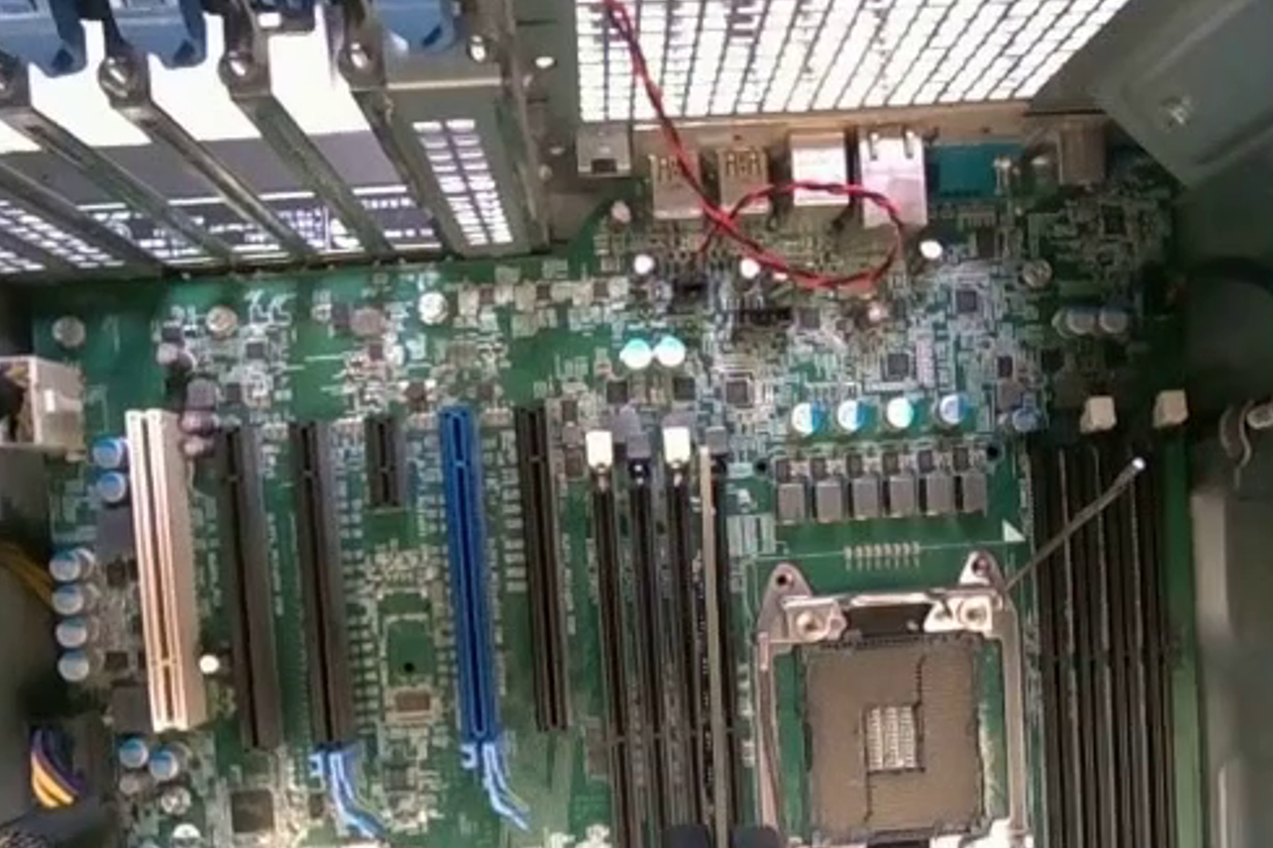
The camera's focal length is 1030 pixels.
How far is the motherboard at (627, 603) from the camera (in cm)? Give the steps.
True span ~ 31.9 cm
Edge pixels: (60, 644), (1187, 564)
Span in pixels = sqrt((1187 - 60)**2 + (644 - 564)**2) = 1130 px
Distance from the camera = focal length * true span / span in pixels = 1030 * 31.9 / 1130 = 29.1 cm
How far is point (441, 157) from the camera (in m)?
0.208
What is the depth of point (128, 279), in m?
0.284
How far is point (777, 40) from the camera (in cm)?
20.8
